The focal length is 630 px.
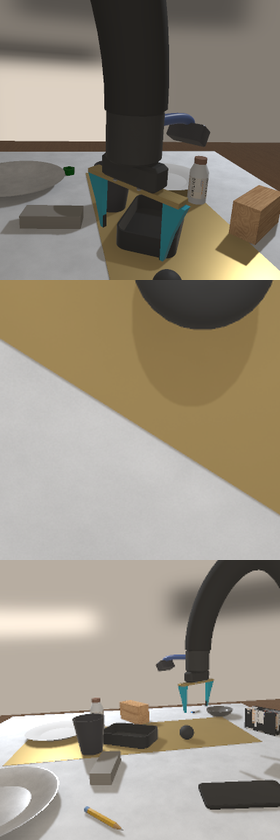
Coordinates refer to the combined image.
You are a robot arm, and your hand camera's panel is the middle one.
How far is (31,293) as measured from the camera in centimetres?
21.4

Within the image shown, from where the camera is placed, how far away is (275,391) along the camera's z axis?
0.233 m

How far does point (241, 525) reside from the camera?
0.265m

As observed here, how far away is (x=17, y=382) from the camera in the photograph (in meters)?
0.231

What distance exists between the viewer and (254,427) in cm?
24.0

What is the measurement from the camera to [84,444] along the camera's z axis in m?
0.245

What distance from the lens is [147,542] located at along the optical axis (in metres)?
0.269
